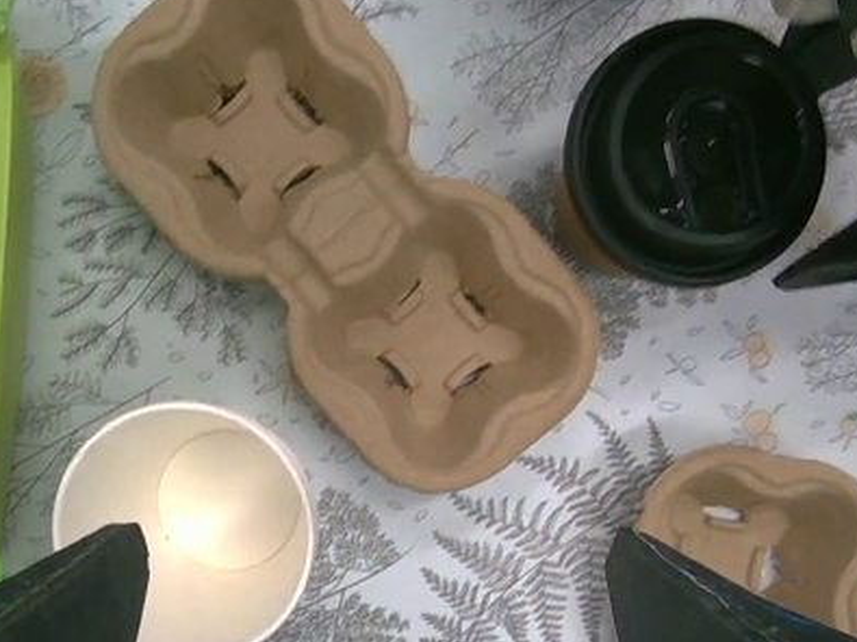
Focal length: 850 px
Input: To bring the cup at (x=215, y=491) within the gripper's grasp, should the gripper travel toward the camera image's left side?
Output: yes
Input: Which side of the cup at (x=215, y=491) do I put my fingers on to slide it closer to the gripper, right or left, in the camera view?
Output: left
